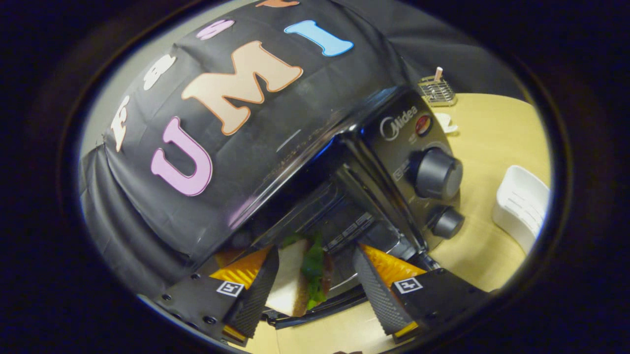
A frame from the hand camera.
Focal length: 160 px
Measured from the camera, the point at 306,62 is 415 mm away.
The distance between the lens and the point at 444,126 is 260 mm.
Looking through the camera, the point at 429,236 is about 125 mm away.
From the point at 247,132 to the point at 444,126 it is 578 mm.
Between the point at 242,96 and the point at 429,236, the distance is 618 mm.
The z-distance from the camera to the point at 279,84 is 437 mm.
